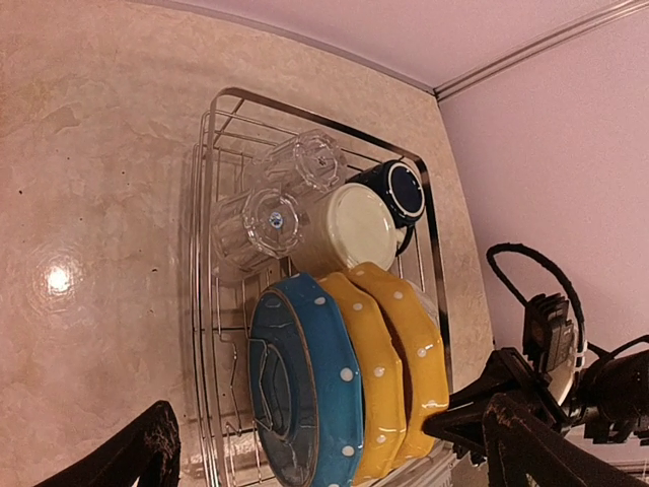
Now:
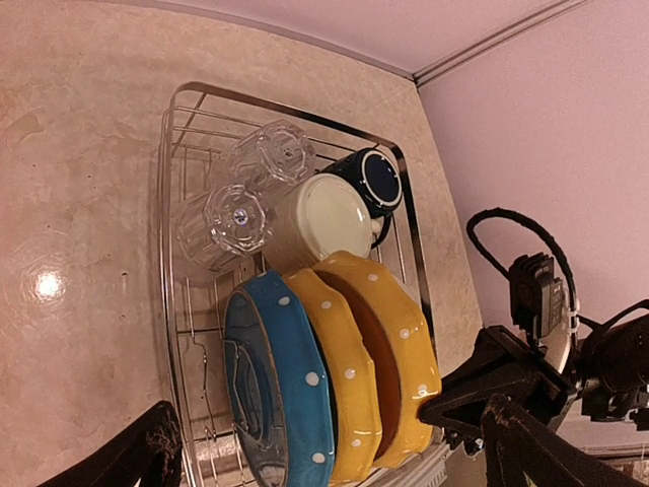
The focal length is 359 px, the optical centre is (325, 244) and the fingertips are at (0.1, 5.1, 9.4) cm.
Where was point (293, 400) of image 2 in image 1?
[326, 395]
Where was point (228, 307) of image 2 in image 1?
[257, 307]
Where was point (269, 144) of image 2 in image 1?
[304, 152]
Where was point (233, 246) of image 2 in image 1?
[268, 247]
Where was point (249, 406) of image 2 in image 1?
[274, 403]
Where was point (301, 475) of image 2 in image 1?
[327, 469]
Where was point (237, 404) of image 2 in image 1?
[261, 401]
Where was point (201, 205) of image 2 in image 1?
[236, 207]
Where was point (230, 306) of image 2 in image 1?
[260, 306]
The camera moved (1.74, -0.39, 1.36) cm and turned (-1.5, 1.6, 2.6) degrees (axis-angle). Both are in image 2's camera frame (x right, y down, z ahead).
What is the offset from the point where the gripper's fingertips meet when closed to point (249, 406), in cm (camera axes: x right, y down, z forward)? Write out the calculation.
Match in image 1: (274, 403)
Lens distortion: too large to triangulate
Estimated depth ~ 25.8 cm
Right of the camera ~ -5.9 cm
Down from the camera ~ 12.7 cm
Offset = (right, down, depth) - fingertips = (-5.9, 12.7, 25.8) - (0.1, 5.1, 9.4) = (-6.0, 7.6, 16.4) cm
Between the fingers? no
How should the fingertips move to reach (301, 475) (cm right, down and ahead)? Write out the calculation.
Match in image 1: (327, 469)
Lens distortion: too large to triangulate
Estimated depth ~ 18.5 cm
Right of the camera ~ -1.4 cm
Down from the camera ~ 13.9 cm
Offset = (right, down, depth) - fingertips = (-1.4, 13.9, 18.5) - (0.1, 5.1, 9.4) = (-1.5, 8.8, 9.1) cm
Between the fingers? no
